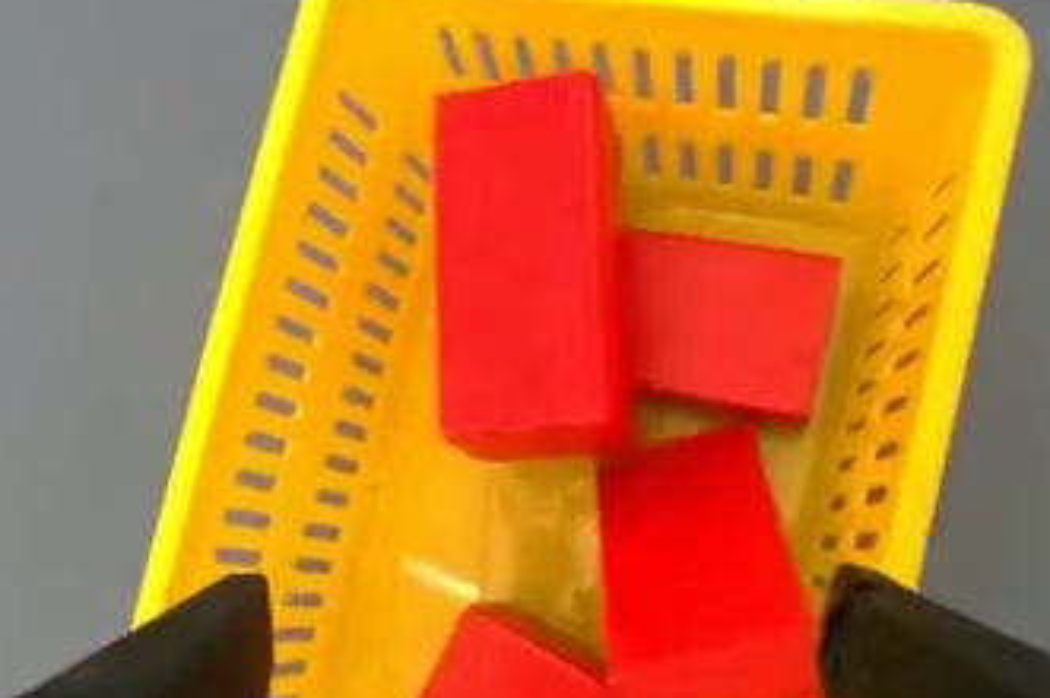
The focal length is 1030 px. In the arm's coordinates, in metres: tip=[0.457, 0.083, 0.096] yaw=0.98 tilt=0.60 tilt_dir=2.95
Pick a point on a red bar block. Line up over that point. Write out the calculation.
Red bar block: pixel (708, 607)
Where the gripper would land: (614, 645)
Offset right in the image ≈ 0.015 m
Offset up in the image ≈ 0.006 m
Image right, in the arm's axes = (cos(yaw), sin(yaw)) = (cos(0.98), sin(0.98)) = (0.557, 0.830)
Image up, in the arm's axes = (-sin(yaw), cos(yaw)) = (-0.830, 0.557)
Move = offset right × image right + offset up × image up = 0.015 × (0.557, 0.830) + 0.006 × (-0.830, 0.557) = (0.003, 0.016) m
Goal = tip + move = (0.457, 0.083) + (0.003, 0.016) = (0.460, 0.099) m
Length of the move = √(0.003² + 0.016²) = 0.016 m
Lined up to begin with (within 0.02 m)? 0.016 < 0.02, so yes
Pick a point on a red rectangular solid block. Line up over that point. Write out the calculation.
Red rectangular solid block: pixel (531, 306)
Where the gripper would land: (614, 645)
Offset right in the image ≈ -0.011 m
Offset up in the image ≈ 0.055 m
Image right, in the arm's axes = (cos(yaw), sin(yaw)) = (cos(0.98), sin(0.98)) = (0.557, 0.830)
Image up, in the arm's axes = (-sin(yaw), cos(yaw)) = (-0.830, 0.557)
Move = offset right × image right + offset up × image up = -0.011 × (0.557, 0.830) + 0.055 × (-0.830, 0.557) = (-0.052, 0.022) m
Goal = tip + move = (0.457, 0.083) + (-0.052, 0.022) = (0.405, 0.105) m
Length of the move = √((-0.052)² + 0.022²) = 0.056 m
Lined up to begin with (within 0.02 m)? 0.056 ≥ 0.02, so no
